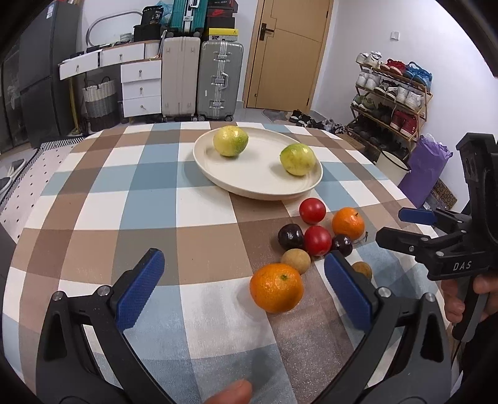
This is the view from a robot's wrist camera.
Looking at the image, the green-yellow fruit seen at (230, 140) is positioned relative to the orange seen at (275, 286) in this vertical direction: up.
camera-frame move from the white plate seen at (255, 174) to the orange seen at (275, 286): 0.01 meters right, 0.09 meters down and 0.15 meters back
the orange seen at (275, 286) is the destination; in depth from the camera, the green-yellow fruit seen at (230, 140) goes closer
